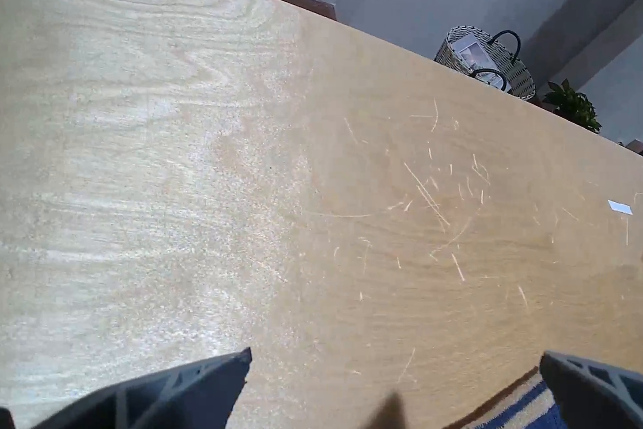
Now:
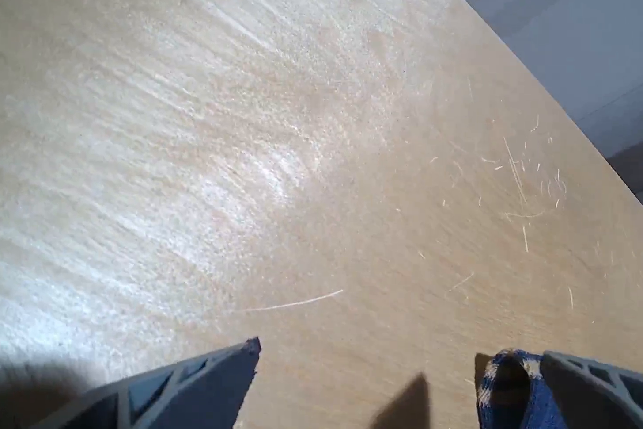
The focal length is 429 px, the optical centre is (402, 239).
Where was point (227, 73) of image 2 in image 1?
[88, 323]
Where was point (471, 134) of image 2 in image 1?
[367, 188]
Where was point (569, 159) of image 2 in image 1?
[483, 131]
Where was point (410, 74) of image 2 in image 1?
[278, 165]
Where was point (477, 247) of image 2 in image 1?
[410, 317]
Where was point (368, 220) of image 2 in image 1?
[290, 378]
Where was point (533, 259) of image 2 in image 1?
[472, 284]
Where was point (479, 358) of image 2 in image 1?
out of view
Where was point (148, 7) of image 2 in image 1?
out of view
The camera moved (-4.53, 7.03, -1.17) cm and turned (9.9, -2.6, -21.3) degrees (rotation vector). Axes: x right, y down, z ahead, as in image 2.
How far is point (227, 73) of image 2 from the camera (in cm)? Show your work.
Match in image 1: (88, 323)
Lens distortion: too large to triangulate
Depth by eye ≈ 14.6 cm
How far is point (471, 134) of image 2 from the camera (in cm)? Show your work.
Match in image 1: (367, 188)
Lens distortion: small
Corrected for the turn = (367, 188) rotated by (-9.9, 2.6, 21.3) degrees = (393, 255)
Disparity in y = 255 − 134 = 121 px
Pixels from centre = 255 − 239 = 16 px
Depth = (focal length × move down − pixels from centre × move ahead) / disparity = (429 × 7.03 − 16 × (-1.17)) / 121 = (3015.87 − (-18.72)) / 121 = 3034.59 / 121 = 25.1 cm
